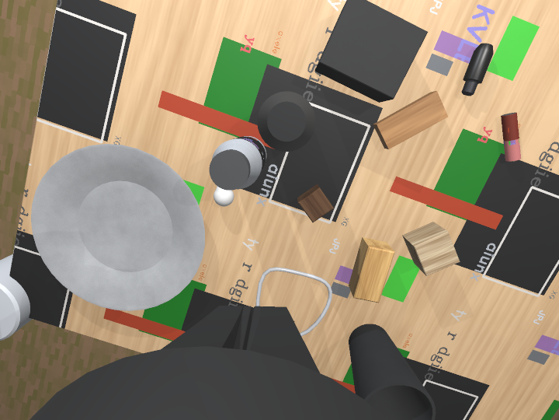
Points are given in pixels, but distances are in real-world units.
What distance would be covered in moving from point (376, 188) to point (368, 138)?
2.29 inches

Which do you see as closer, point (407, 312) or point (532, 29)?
point (532, 29)

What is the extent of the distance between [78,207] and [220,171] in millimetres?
238

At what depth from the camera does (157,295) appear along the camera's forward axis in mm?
409

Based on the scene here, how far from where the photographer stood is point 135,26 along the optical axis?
35.5cm

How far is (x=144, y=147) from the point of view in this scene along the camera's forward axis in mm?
385

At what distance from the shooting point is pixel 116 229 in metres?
0.404

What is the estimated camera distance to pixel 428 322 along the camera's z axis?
1.418ft

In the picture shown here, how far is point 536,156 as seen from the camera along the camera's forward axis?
38.0 cm

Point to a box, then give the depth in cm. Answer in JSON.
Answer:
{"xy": [370, 50], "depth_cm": 30.8}

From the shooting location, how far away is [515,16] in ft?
1.138

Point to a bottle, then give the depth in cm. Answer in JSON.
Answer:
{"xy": [236, 164], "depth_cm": 25.6}

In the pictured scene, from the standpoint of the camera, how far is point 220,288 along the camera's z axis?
425mm

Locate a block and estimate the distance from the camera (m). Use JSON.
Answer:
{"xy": [314, 203], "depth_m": 0.368}

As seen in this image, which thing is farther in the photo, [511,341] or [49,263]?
[511,341]

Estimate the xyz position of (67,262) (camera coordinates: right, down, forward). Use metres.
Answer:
(-0.252, 0.062, 0.405)

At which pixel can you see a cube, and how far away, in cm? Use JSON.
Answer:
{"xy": [431, 248], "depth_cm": 36.7}

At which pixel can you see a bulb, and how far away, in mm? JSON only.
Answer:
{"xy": [223, 197], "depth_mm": 374}

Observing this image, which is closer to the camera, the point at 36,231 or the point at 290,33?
the point at 290,33

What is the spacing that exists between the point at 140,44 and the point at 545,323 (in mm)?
580

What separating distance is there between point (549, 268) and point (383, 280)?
0.696ft

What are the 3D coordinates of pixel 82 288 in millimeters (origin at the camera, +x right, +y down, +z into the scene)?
(-235, 93, 408)
